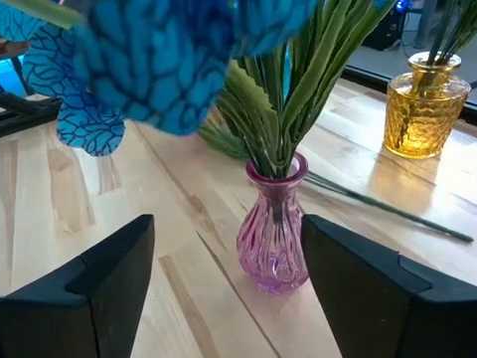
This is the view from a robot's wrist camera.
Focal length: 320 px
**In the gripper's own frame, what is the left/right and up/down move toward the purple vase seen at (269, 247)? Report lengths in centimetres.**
The gripper should go 3.3 centimetres right and 6.5 centimetres down.

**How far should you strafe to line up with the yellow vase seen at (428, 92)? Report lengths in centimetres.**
Should be 21.4 centimetres right.

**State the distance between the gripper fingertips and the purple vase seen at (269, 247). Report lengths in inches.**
4.5 inches, roughly.

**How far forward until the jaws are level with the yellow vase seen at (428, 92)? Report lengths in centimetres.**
It's 23.4 centimetres.

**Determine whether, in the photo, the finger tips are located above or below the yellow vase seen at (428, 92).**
The finger tips appear below the yellow vase seen at (428, 92) in the photo.

